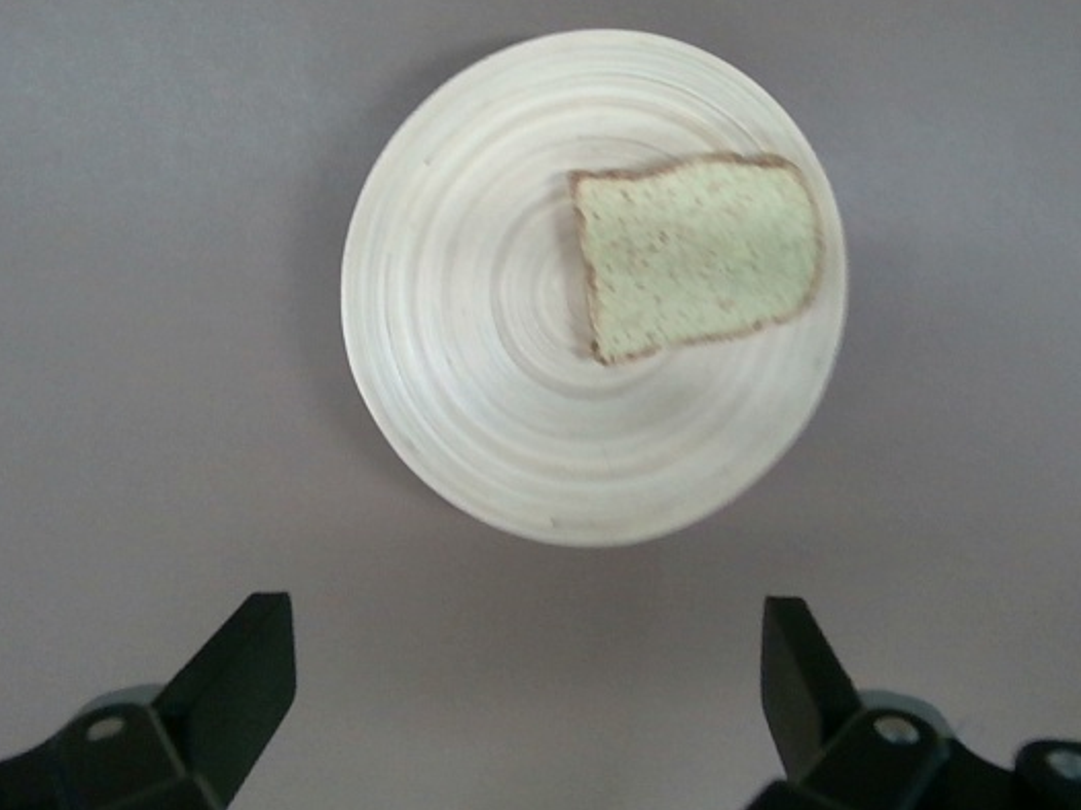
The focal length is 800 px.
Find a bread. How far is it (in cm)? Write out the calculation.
Position in the image: (701, 249)
Opposite edges: (587, 268), (821, 236)
Size in pixels = √((821 − 587)² + (268 − 236)²) = 236 px
True size ≈ 14.2 cm
Depth = focal length × true size ÷ size in pixels = 800 × 14.2 ÷ 236 = 48.1 cm
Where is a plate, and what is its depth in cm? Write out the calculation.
Position in the image: (560, 447)
Opposite edges: (593, 31), (593, 543)
Size in pixels = 543 − 31 = 512 px
True size ≈ 30.8 cm
Depth = focal length × true size ÷ size in pixels = 800 × 30.8 ÷ 512 = 48.1 cm
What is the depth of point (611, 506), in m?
0.510
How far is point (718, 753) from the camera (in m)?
0.599
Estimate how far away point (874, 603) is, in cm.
60.0
